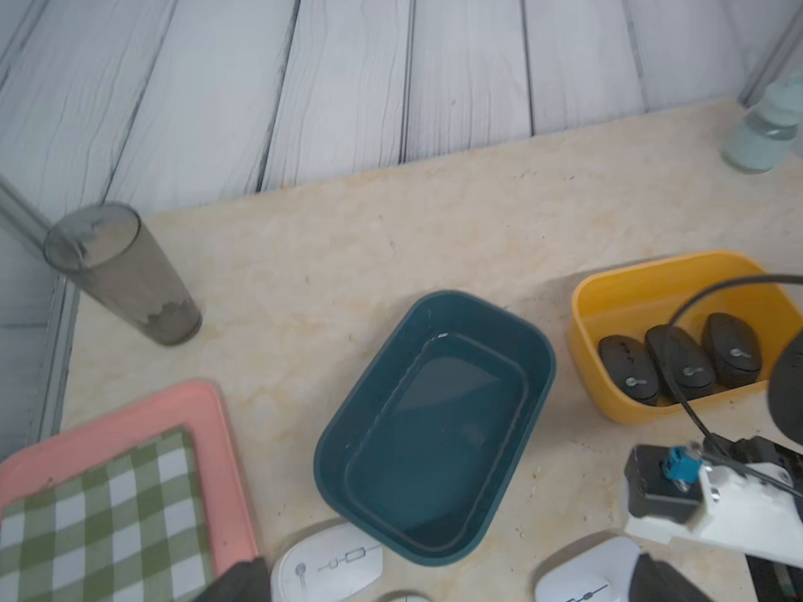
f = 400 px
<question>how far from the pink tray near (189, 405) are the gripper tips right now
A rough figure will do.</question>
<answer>17 in</answer>
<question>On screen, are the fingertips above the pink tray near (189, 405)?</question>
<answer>no</answer>
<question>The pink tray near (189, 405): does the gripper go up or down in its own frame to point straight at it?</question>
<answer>down</answer>
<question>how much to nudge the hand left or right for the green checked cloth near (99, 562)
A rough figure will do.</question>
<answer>11 in to the left</answer>
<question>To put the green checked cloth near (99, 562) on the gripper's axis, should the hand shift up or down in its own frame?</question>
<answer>down</answer>
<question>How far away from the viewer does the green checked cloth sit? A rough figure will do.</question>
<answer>13 in</answer>
